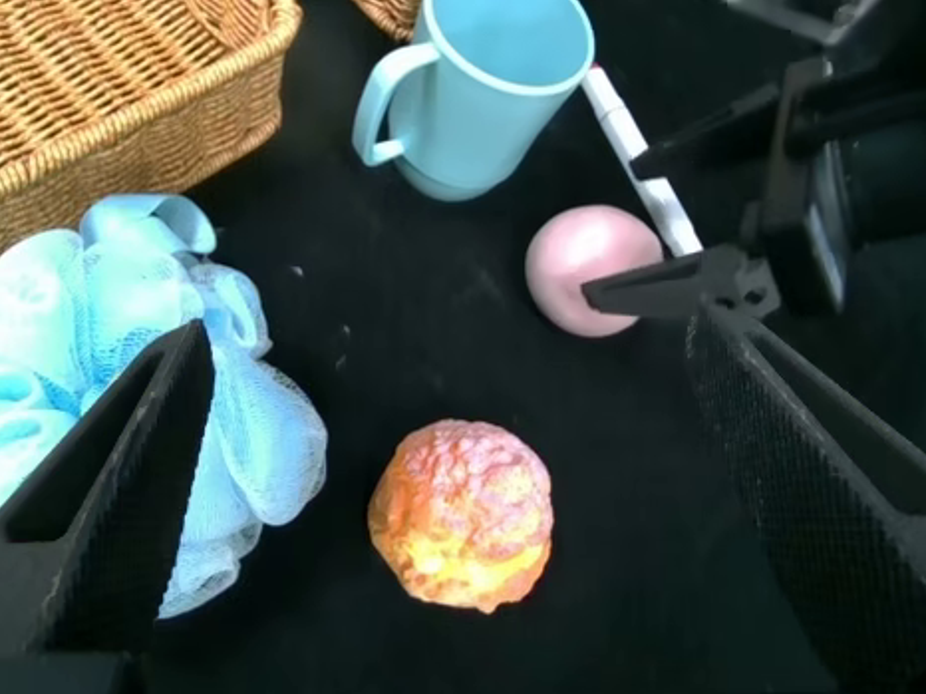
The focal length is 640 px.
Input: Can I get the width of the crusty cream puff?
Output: 7.3 centimetres
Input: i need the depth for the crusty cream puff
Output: 23.7 centimetres
